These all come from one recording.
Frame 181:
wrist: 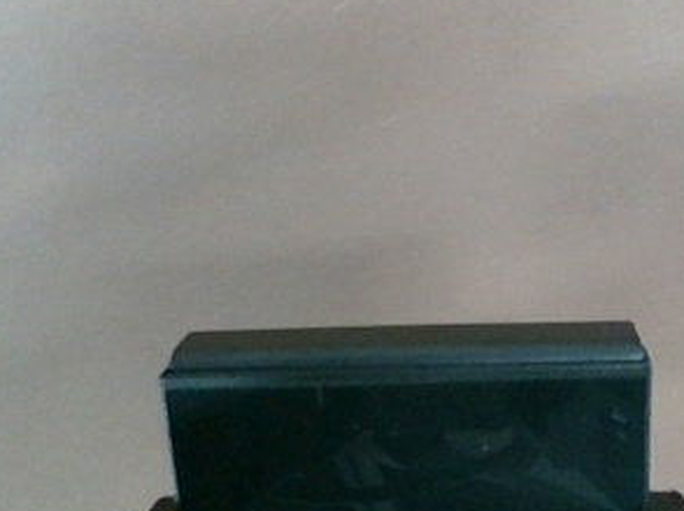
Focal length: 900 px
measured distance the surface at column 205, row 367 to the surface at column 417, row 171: 4.9 inches.
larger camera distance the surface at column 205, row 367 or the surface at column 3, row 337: The surface at column 3, row 337.
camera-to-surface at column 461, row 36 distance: 9.1 inches.
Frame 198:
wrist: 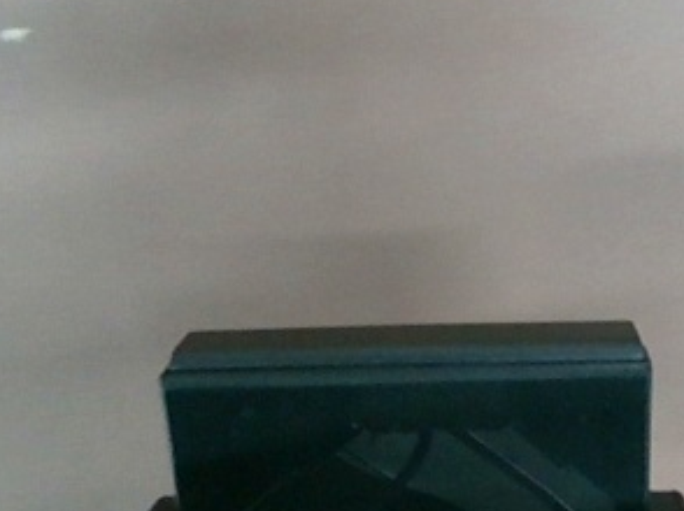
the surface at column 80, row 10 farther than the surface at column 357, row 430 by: 3.6 inches.
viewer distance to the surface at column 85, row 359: 10.4 inches.
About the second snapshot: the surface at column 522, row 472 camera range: 5.2 inches.
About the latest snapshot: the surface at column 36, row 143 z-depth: 9.5 inches.
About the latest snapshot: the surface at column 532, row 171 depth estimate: 8.9 inches.
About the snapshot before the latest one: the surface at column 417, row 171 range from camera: 9.8 inches.
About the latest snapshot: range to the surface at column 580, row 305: 9.4 inches.
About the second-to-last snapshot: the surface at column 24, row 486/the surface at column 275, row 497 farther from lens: The surface at column 24, row 486.
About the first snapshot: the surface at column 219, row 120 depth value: 9.8 inches.
